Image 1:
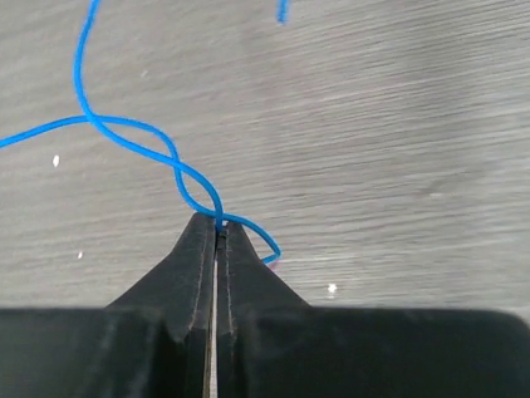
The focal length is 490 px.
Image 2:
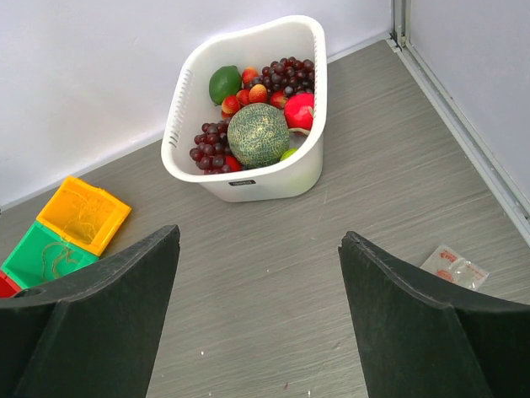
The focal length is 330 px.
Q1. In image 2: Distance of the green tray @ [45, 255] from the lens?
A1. about 29.6 inches

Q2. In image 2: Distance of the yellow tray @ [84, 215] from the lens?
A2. about 30.9 inches

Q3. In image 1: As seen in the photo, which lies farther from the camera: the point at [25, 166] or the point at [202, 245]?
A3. the point at [25, 166]

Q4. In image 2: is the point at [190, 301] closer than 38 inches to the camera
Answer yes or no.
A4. yes

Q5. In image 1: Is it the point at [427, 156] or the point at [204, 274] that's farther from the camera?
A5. the point at [427, 156]

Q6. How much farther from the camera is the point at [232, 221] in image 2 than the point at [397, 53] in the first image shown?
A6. 15.3 inches

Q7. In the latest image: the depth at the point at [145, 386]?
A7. about 4.5 inches

